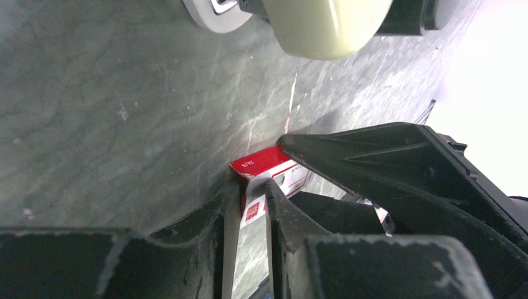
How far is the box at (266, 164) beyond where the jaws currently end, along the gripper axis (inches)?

Looks like 0.3in.

